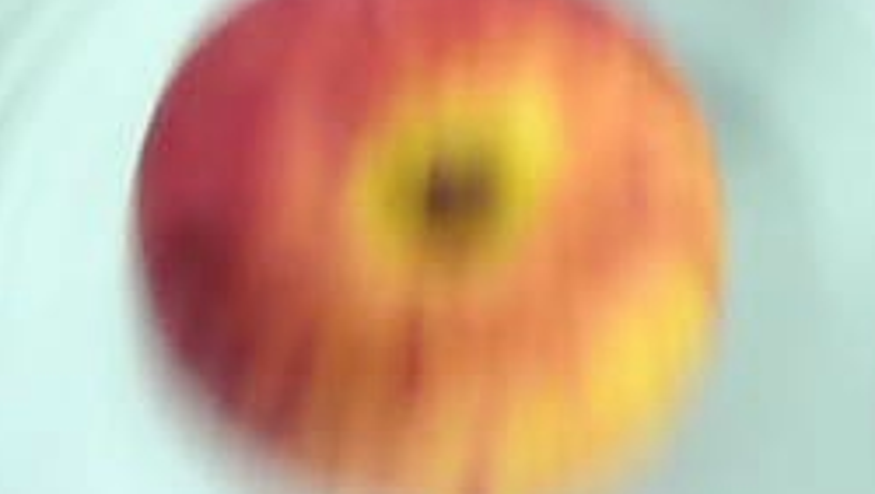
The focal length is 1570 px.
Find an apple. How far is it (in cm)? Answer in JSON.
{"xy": [432, 215], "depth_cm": 16.2}
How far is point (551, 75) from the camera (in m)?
0.165
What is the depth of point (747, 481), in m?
0.214
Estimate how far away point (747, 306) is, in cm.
22.2
